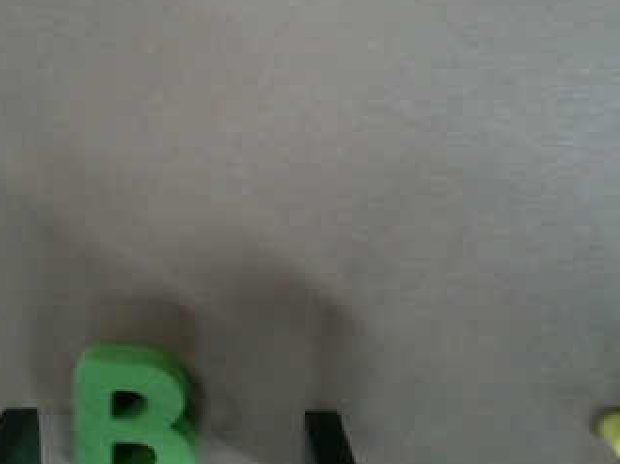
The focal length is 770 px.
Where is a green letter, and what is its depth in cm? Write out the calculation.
Pixel: (134, 433)
Edge pixels: (75, 422), (187, 422)
Size in pixels = 187 - 75 = 112 px
True size ≈ 2.3 cm
Distance from the camera = focal length * true size / size in pixels = 770 * 2.3 / 112 = 15.8 cm
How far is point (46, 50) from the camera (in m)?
0.146
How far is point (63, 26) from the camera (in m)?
0.145
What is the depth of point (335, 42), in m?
0.144
